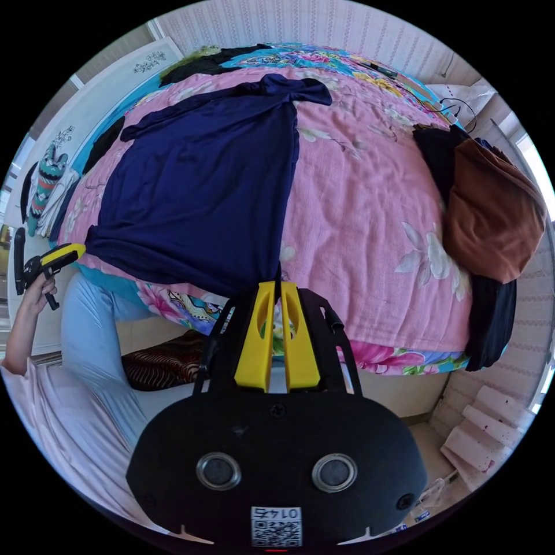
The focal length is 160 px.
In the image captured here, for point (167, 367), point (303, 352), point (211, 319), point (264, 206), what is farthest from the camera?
point (167, 367)

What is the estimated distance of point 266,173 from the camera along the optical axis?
199mm

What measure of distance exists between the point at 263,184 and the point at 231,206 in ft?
0.17

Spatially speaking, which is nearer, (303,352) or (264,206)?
(303,352)

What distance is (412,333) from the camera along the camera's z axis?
199mm

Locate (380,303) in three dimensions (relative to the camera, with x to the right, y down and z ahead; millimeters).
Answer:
(142, 29, 197)

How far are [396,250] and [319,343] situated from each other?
0.688 feet

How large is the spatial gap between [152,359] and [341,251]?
46.2cm

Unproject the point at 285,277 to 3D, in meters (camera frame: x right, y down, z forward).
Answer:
(0.009, -0.006, 0.203)

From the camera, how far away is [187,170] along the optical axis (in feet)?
0.69

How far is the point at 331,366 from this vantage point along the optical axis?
0.203ft

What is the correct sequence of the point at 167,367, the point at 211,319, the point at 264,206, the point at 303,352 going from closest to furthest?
1. the point at 303,352
2. the point at 264,206
3. the point at 211,319
4. the point at 167,367

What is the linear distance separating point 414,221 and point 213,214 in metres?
0.32

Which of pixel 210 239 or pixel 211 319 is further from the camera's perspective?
pixel 211 319

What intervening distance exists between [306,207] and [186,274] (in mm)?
183

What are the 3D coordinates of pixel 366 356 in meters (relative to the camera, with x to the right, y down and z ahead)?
(0.141, 0.118, 0.219)

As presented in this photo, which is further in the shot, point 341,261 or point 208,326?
point 208,326

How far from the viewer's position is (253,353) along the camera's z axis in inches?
2.72

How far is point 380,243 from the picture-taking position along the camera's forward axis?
7.76 inches

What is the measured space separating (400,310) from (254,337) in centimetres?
22.9

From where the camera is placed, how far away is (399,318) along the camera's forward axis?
19.8cm

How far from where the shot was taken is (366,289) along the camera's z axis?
0.20 m

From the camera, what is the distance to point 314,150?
0.678 ft
